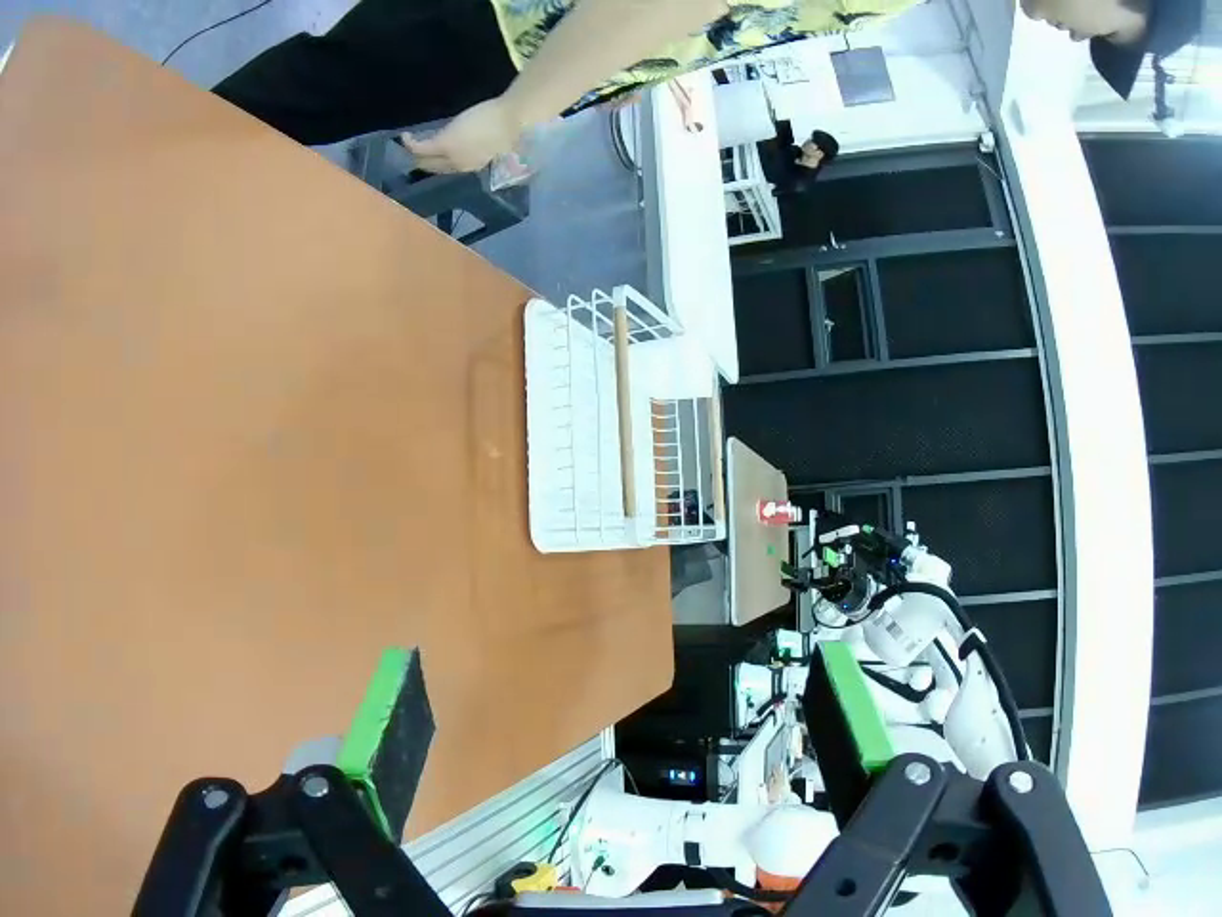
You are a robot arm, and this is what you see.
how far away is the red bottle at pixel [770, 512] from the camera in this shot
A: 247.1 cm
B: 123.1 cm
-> A: 247.1 cm
